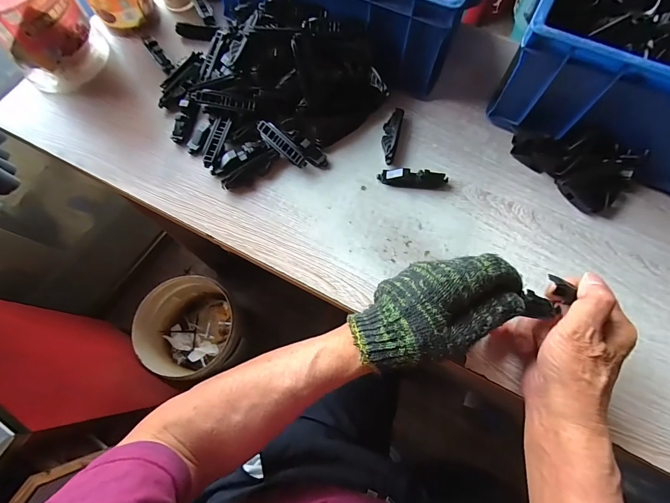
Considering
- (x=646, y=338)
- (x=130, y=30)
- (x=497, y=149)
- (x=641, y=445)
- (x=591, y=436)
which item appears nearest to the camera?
(x=591, y=436)

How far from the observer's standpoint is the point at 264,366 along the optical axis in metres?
0.308

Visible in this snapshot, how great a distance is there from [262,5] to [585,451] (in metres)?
0.535

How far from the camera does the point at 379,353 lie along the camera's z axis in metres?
0.279

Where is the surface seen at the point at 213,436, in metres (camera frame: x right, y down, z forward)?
(-0.107, 0.163, 0.289)

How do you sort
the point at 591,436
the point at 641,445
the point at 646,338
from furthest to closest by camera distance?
the point at 646,338 > the point at 641,445 > the point at 591,436

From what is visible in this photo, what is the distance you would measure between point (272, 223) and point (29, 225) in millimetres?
1038

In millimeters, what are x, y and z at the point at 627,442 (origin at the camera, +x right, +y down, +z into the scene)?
(273, 178, 306)

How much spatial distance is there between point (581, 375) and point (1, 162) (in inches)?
32.00

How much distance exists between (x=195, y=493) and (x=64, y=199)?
46.62 inches

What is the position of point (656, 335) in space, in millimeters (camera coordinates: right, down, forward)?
(330, 86, 337)

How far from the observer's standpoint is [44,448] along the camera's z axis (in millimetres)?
400

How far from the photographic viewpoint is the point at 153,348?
2.955 ft

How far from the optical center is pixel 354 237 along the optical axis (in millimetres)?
381

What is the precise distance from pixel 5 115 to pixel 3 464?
420mm

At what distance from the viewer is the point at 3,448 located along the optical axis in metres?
0.350

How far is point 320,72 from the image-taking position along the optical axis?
1.262 ft

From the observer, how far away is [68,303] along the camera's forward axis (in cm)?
117.7

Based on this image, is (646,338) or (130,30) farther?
(130,30)

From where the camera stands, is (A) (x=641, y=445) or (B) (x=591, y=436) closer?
(B) (x=591, y=436)

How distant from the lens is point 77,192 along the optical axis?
113.3 cm

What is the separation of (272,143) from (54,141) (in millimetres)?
286

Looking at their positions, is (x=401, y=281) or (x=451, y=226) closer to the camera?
(x=401, y=281)
